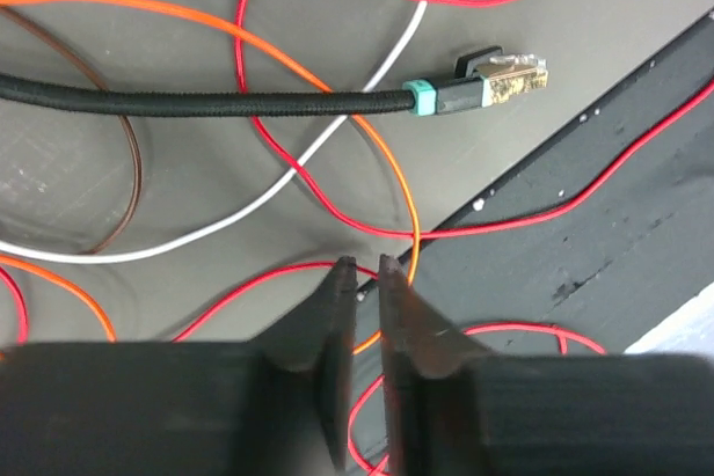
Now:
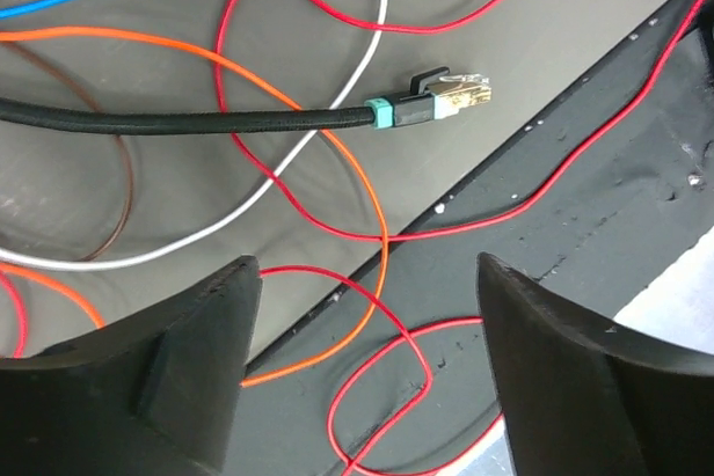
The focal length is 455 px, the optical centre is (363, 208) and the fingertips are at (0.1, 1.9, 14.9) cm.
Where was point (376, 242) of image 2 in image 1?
[407, 238]
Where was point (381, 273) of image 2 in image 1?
[411, 272]
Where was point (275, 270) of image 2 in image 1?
[295, 267]
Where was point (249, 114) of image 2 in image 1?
[273, 95]
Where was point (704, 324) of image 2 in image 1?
out of view
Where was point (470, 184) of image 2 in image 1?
[513, 179]
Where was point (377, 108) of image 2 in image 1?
[418, 92]
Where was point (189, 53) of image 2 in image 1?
[205, 25]
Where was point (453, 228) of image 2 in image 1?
[492, 226]
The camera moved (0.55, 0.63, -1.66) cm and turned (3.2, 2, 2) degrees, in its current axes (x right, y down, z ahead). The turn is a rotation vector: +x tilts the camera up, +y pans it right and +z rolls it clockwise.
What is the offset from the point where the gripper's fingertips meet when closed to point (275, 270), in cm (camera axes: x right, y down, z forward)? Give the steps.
Same point in image 1: (295, 267)
Lens distortion: small
Without the rotation = (295, 267) rotated by (-3.2, -2, -2) degrees = (281, 296)
Disparity in y = 296 - 270 = 26 px
Pixels from centre = 296 - 208 = 88 px
Depth = (focal length * move down - pixels from centre * move ahead) / disparity = (455 * 0.63 - 88 * (-1.66)) / 26 = (286.65 - (-146.08)) / 26 = 432.73 / 26 = 16.6 cm
Right of the camera = (x - centre x) * depth / focal length = (275 - 363) * 16.6 / 455 = -3.2 cm
Down from the camera = (y - centre y) * depth / focal length = (270 - 208) * 16.6 / 455 = 2.3 cm
From the fingertips = (right, down, depth) - fingertips = (-3.2, 2.3, 16.6) - (0.1, 1.9, 14.9) = (-3.3, 0.4, 1.7) cm
Between the fingers? maybe
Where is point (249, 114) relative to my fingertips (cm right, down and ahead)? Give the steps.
Same point in image 1: (273, 95)
Lens distortion: small, but the point shifts too little to triangulate reliably
Depth: about 13.6 cm
Right of the camera = (x - centre x) * depth / focal length = (249 - 363) * 13.6 / 455 = -3.4 cm
Down from the camera = (y - centre y) * depth / focal length = (114 - 208) * 13.6 / 455 = -2.8 cm
From the fingertips = (right, down, depth) - fingertips = (-3.4, -2.8, 13.6) - (0.1, 1.9, 14.9) = (-3.5, -4.7, -1.3) cm
Between the fingers? no
